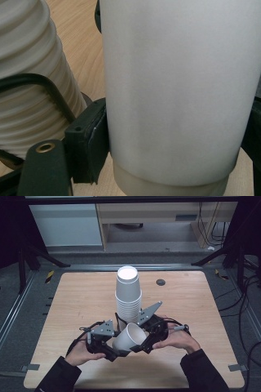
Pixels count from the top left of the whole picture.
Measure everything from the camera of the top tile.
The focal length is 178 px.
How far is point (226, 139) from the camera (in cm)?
6.6
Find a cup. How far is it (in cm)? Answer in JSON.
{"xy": [178, 89], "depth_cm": 5.7}
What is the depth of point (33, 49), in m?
0.101
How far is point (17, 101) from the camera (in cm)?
10.9
